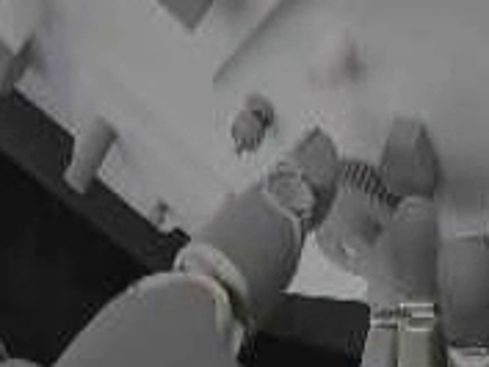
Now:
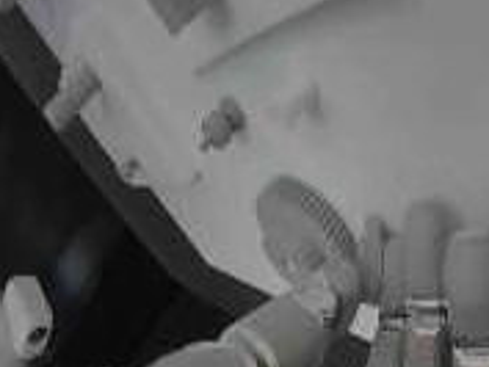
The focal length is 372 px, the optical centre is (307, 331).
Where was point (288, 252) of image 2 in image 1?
[343, 238]
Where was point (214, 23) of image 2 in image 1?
[230, 7]
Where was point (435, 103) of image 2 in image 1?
[483, 11]
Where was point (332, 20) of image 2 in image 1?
out of view
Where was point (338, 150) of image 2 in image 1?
[383, 104]
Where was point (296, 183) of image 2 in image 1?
[341, 159]
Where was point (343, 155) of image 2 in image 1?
[390, 108]
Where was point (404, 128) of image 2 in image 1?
[454, 51]
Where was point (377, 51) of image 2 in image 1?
out of view
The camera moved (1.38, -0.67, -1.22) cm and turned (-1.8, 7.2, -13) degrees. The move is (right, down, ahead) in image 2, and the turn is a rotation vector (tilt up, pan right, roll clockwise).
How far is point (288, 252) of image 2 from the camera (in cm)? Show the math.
In image 1: (343, 238)
Lens distortion: too large to triangulate
Estimated depth ≈ 18.0 cm
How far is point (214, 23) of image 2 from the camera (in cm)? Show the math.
In image 1: (230, 7)
Lens distortion: too large to triangulate
Estimated depth ≈ 10.8 cm
